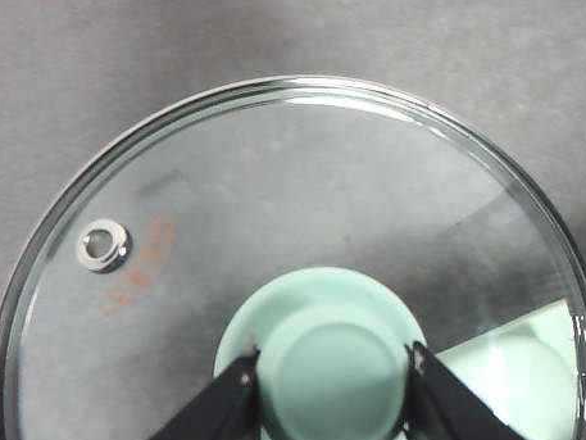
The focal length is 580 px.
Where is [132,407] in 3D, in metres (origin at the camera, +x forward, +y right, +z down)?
(0.349, -0.093, 0.110)

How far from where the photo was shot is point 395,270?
1.180 feet

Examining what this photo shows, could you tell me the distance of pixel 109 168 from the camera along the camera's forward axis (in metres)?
0.152

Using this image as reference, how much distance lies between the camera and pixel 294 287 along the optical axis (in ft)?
0.389

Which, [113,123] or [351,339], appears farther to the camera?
[113,123]

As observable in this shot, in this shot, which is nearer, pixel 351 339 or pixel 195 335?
pixel 351 339

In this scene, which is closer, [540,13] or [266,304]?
[266,304]

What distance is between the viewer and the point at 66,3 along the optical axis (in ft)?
1.356

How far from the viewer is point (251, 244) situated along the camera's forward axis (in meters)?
0.369

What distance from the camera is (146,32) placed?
0.410 metres

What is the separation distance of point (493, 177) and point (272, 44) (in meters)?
0.285

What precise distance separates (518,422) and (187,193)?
160mm

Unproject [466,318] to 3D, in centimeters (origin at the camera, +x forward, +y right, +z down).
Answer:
(34.9, 10.6, 6.0)

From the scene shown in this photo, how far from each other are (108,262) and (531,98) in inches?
13.63

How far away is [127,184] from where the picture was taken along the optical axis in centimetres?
15.4

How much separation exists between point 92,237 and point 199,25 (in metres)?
0.295

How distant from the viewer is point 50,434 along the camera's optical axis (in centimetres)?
34.5

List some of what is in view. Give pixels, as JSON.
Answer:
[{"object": "glass lid", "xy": [300, 235]}]
